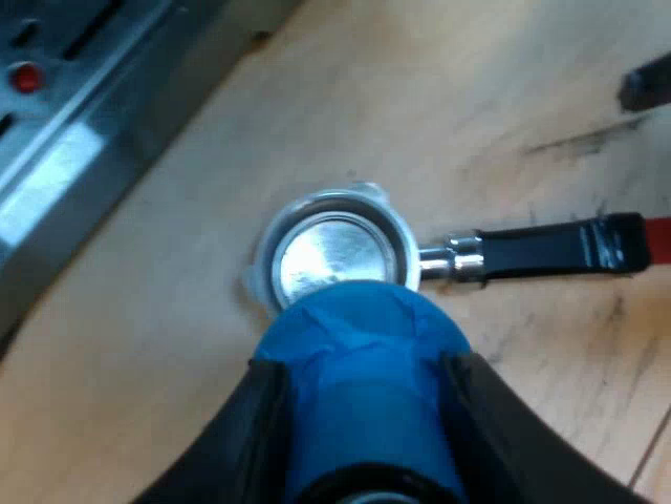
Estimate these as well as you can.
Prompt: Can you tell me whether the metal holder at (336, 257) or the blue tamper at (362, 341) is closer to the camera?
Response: the blue tamper

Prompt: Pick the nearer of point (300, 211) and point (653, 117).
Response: point (300, 211)

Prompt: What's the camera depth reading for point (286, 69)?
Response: approximately 29.1 centimeters

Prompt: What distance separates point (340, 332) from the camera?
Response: approximately 12.3 centimeters

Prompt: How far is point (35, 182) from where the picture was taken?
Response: approximately 21.2 centimeters

